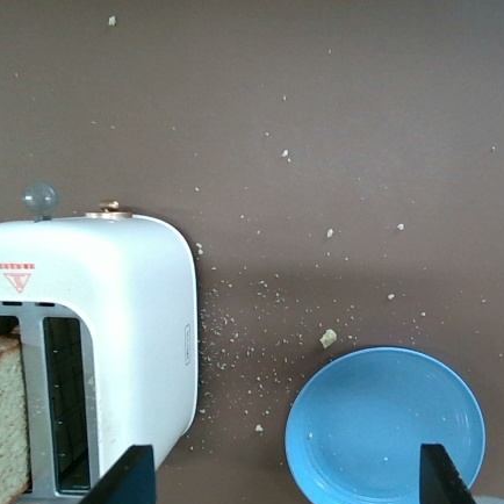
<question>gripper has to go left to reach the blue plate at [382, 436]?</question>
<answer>no</answer>
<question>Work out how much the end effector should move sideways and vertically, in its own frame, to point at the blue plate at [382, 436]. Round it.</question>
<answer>You'd move 0.08 m to the right and 0.12 m down.</answer>
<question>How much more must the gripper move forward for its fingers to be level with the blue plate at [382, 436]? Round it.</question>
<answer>0.29 m or so.</answer>
